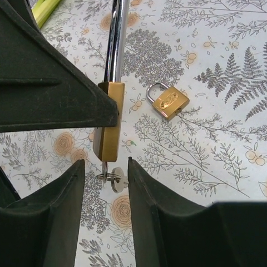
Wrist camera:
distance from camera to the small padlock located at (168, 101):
27.6 cm
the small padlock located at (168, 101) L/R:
Right
